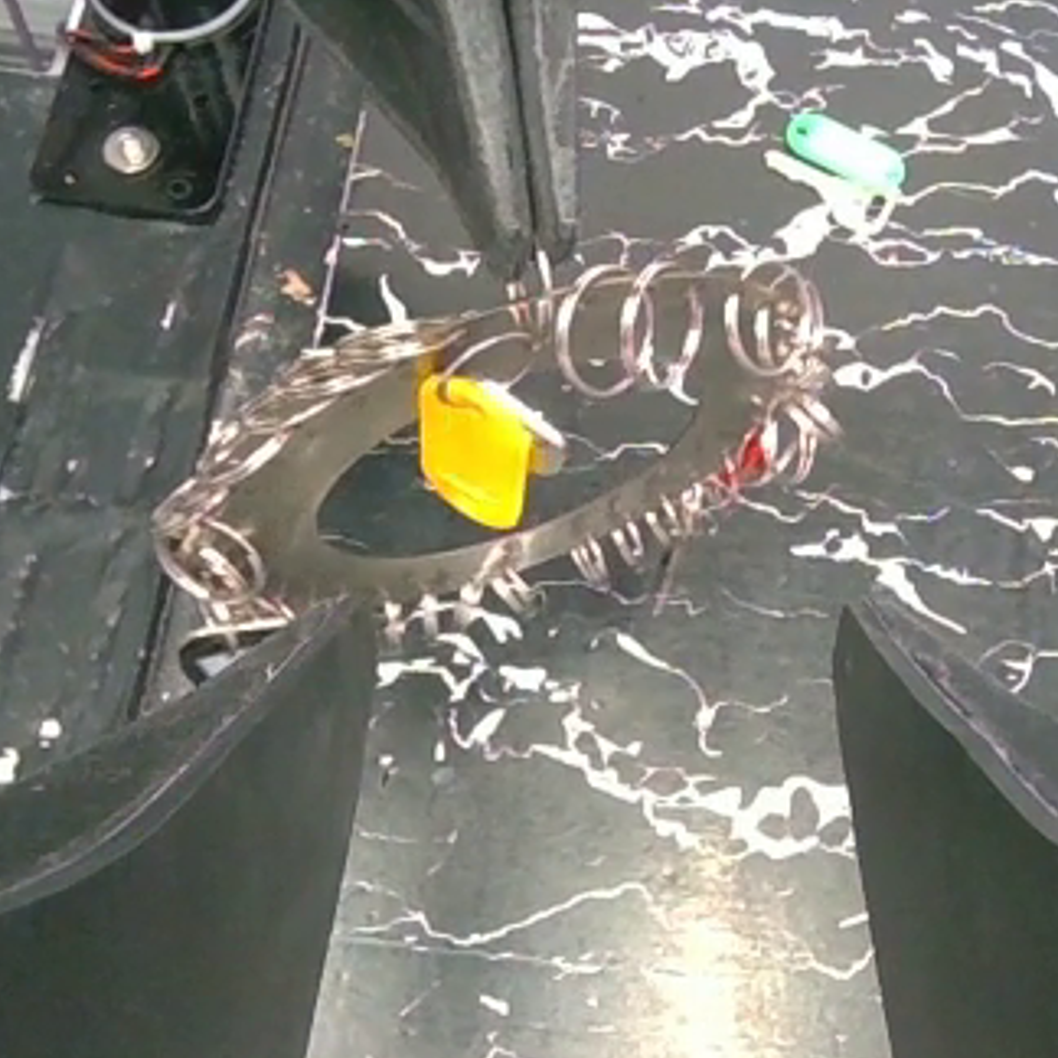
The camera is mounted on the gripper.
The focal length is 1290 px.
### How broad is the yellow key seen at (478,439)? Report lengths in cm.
2.2 cm

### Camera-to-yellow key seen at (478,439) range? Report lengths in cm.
It's roughly 22.0 cm from the lens.

